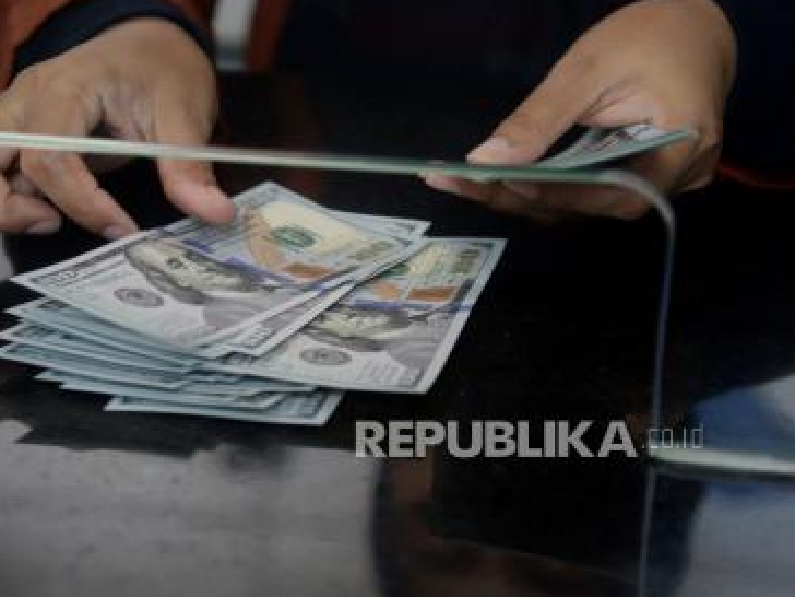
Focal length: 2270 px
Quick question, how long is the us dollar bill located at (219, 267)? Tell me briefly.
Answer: around 16.0 centimeters
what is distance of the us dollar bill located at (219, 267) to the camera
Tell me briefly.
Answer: Close to 91.3 centimeters.
